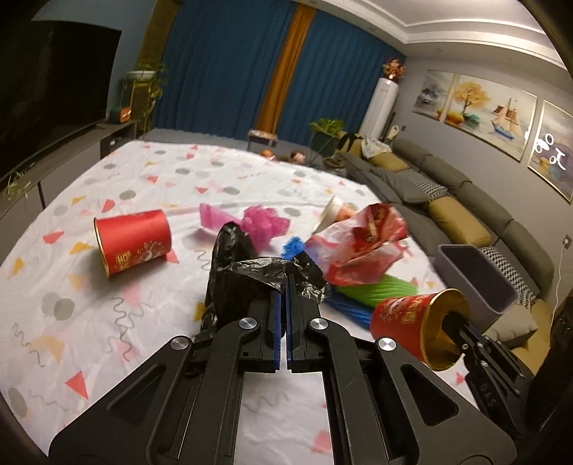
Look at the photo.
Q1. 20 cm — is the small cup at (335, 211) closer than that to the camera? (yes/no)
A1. No

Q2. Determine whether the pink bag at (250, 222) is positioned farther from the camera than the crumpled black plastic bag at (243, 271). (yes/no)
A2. Yes

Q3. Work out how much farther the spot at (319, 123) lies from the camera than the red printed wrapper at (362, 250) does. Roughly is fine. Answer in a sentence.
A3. The distance from the camera to the spot at (319, 123) exceeds that to the red printed wrapper at (362, 250) by 116 cm.

